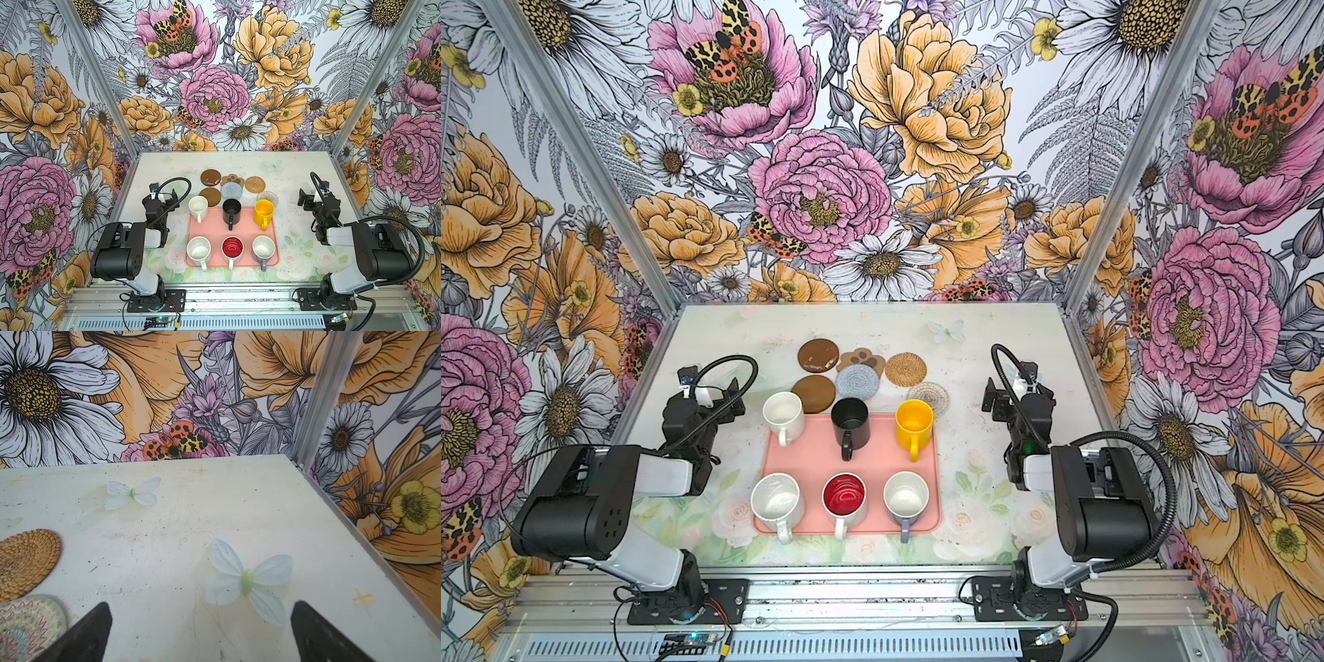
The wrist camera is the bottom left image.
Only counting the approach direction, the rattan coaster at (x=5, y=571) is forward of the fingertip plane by 10.9 cm.
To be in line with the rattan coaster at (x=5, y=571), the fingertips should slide 23.8 cm left.
